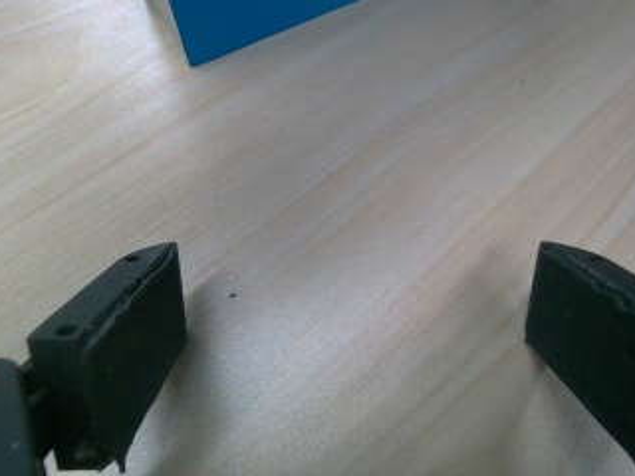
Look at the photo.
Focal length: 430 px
Depth ordering question: the spot at pixel 356,320 in front of the spot at pixel 302,104 relative to the camera? Return a boolean.
=> True
Does the spot at pixel 143,328 lie farther from the camera than the spot at pixel 159,409? Return a boolean.
=> False
The spot at pixel 245,56 is how far from the camera? [mm]
=> 148
Estimate how far from the lens the spot at pixel 451,455 is. [mm]
=> 91
Can you measure the spot at pixel 245,56 to the spot at pixel 143,328? [mm]
=> 109
Does the spot at pixel 225,334 fall at a range of less than 200 mm from the camera? Return a boolean.
=> True
